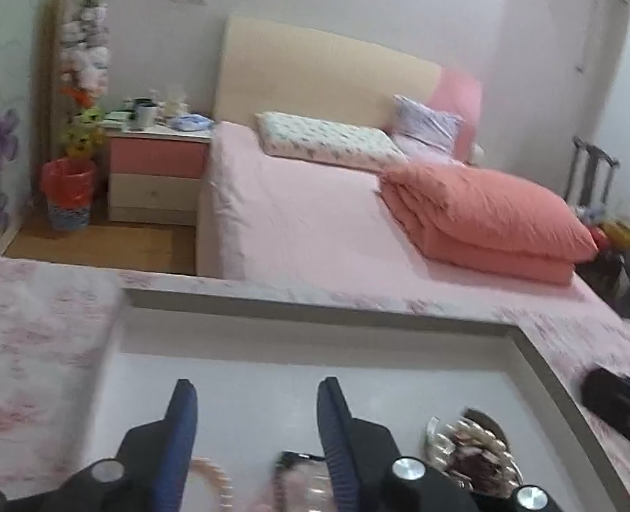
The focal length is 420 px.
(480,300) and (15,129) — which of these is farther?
(15,129)

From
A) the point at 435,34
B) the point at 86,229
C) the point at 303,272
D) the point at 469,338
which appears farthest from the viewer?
the point at 435,34

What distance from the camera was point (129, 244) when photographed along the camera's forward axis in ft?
5.624

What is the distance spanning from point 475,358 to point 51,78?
2.162 meters

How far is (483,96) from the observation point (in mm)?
2337

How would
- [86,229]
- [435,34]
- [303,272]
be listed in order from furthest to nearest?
[435,34], [86,229], [303,272]

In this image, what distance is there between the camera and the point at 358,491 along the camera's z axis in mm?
72

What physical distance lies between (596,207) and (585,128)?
84.6 cm

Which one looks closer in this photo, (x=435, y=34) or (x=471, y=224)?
(x=471, y=224)

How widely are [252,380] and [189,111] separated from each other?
78.85 inches

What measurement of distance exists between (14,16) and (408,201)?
1.698 m

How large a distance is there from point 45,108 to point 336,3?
1.572 meters

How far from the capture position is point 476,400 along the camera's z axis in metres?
0.293

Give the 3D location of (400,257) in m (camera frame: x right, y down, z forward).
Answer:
(0.247, 0.003, 1.203)

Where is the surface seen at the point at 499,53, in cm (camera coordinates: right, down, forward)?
(116.9, -125.3, 221.7)

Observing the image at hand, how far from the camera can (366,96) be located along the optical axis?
6.968 feet

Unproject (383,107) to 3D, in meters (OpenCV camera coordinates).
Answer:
(0.384, -0.803, 2.172)

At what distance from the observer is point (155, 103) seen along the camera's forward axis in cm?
190.1

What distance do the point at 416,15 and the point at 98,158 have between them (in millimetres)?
1834

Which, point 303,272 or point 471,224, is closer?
point 303,272

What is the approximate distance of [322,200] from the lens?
141.4 cm

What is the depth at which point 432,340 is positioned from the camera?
0.322m

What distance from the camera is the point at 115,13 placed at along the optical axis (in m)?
1.654
